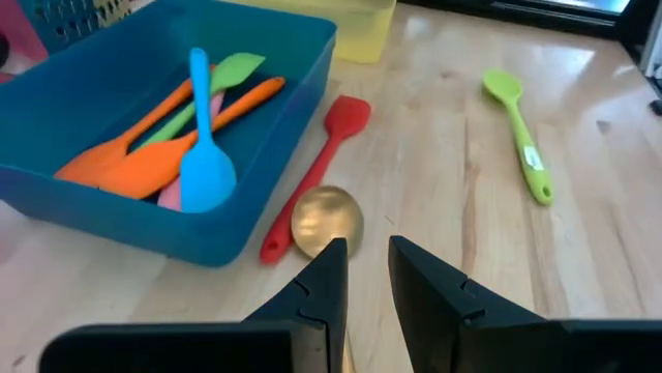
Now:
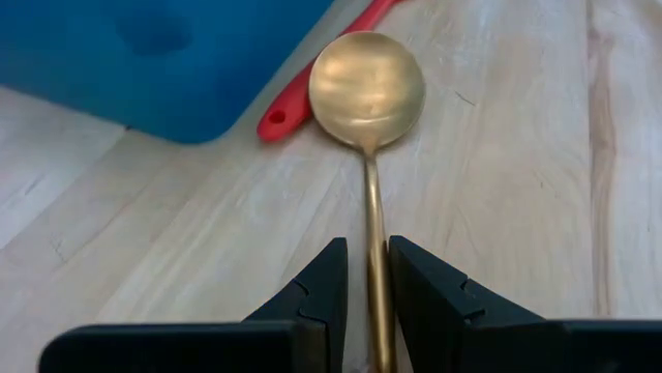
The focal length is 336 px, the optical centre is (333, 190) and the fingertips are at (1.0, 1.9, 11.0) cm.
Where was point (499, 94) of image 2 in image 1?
[409, 215]
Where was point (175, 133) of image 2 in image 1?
[206, 262]
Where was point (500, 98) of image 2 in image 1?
[410, 218]
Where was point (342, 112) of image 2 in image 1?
[314, 241]
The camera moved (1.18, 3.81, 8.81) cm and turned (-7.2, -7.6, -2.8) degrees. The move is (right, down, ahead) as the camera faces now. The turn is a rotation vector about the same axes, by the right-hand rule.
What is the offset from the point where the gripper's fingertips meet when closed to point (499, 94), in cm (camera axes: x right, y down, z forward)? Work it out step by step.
Match in image 1: (409, 215)
Lens distortion: small
Corrected for the turn = (409, 215) rotated by (7.2, 7.6, 2.8) degrees = (457, 178)
Disparity in y = 178 - 94 = 84 px
Pixels from centre = 178 - 190 = -12 px
Depth = (focal length · move down - pixels from centre · move ahead) / disparity = (336 · 3.81 - (-12) · 8.81) / 84 = (1280.16 - (-105.72)) / 84 = 1385.88 / 84 = 16.5 cm
Right of the camera = (x - centre x) · depth / focal length = (499 - 333) · 16.5 / 336 = 8.2 cm
Down from the camera = (y - centre y) · depth / focal length = (94 - 190) · 16.5 / 336 = -4.7 cm
Offset = (right, down, depth) - fingertips = (8.2, -4.7, 16.5) - (1.0, 1.9, 11.0) = (7.2, -6.6, 5.5) cm
Between the fingers? no
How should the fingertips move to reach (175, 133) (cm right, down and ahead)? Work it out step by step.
Match in image 1: (206, 262)
Lens distortion: small
Corrected for the turn = (206, 262) rotated by (7.2, 7.6, 2.8) degrees = (254, 212)
Disparity in x = 254 - 175 = 79 px
Pixels from centre = 254 - 333 = -79 px
Depth = (focal length · move right - pixels from centre · move ahead) / disparity = (336 · 1.18 - (-79) · 8.81) / 79 = (396.48 - (-695.99)) / 79 = 1092.47 / 79 = 13.8 cm
Right of the camera = (x - centre x) · depth / focal length = (175 - 333) · 13.8 / 336 = -6.5 cm
Down from the camera = (y - centre y) · depth / focal length = (133 - 190) · 13.8 / 336 = -2.3 cm
Offset = (right, down, depth) - fingertips = (-6.5, -2.3, 13.8) - (1.0, 1.9, 11.0) = (-7.5, -4.2, 2.8) cm
Between the fingers? no
